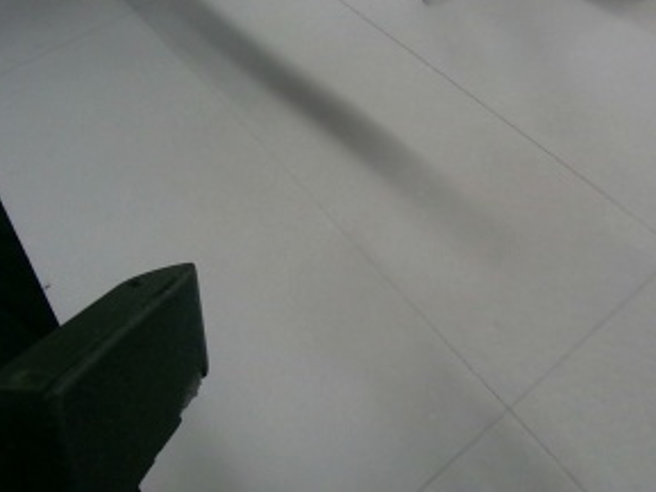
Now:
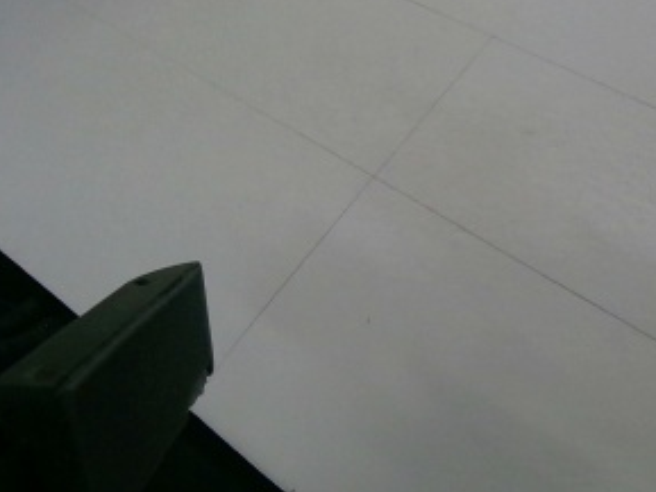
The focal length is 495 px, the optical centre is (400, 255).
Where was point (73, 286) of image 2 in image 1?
hidden
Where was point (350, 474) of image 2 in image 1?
out of view
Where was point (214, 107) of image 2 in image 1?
[342, 260]
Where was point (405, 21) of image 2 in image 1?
[575, 204]
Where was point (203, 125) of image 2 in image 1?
[325, 280]
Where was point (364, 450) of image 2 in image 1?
out of view
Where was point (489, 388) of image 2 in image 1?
out of view
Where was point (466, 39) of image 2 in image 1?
[646, 245]
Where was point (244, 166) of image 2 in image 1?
[359, 346]
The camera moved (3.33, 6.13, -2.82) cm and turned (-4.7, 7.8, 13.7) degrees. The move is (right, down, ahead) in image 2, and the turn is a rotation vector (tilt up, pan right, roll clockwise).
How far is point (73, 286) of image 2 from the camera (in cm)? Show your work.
In image 1: hidden, so can't triangulate
Estimated depth ≈ 18.9 cm
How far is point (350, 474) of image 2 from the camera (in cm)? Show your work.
In image 1: out of view, so can't triangulate
Estimated depth ≈ 15.8 cm
